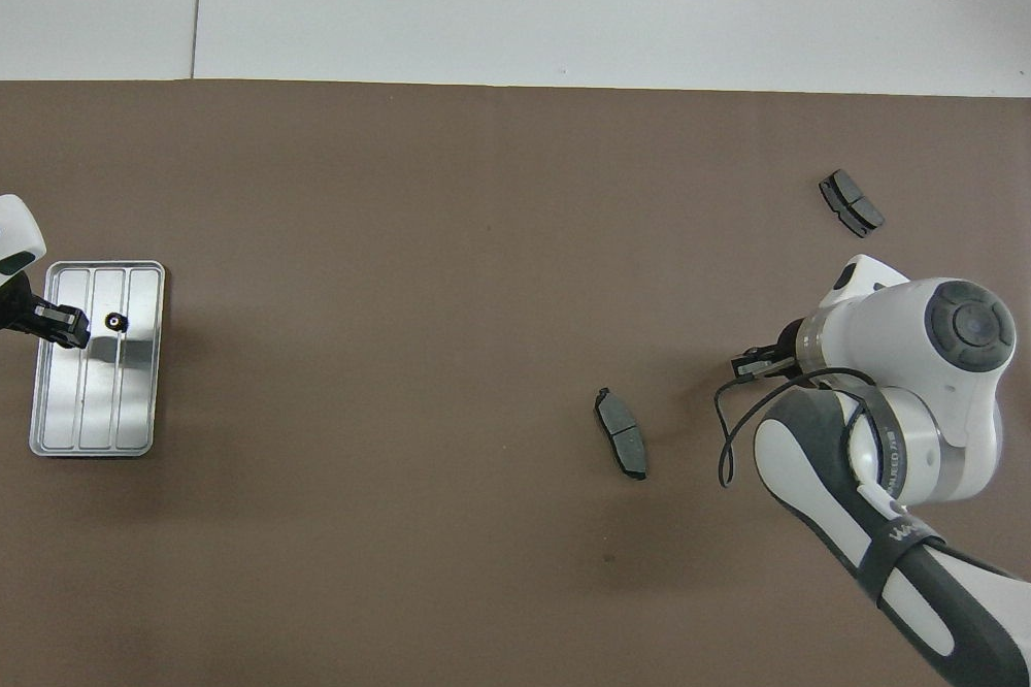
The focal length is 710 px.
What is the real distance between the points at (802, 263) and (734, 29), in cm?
33.2
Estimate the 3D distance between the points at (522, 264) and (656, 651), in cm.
49.5
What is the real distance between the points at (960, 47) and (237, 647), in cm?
119.9
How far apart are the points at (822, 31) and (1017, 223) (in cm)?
35.3
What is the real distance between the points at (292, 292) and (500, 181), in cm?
30.2
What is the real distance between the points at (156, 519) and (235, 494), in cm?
9.6
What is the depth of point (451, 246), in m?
0.90
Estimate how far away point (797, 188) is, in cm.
91.5
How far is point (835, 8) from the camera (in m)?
0.96
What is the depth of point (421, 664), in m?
0.83
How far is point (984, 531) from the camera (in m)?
0.85
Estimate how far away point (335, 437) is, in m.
0.86
